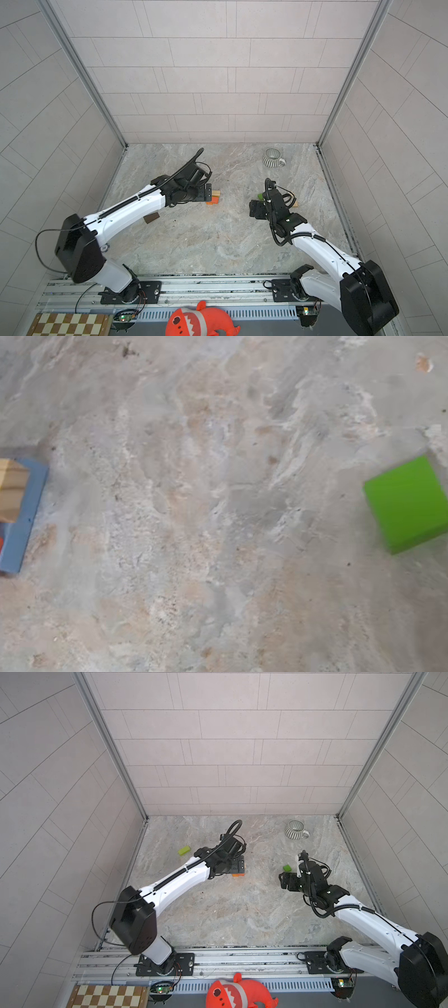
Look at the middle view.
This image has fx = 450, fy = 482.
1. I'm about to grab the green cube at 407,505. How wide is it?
3.0cm.
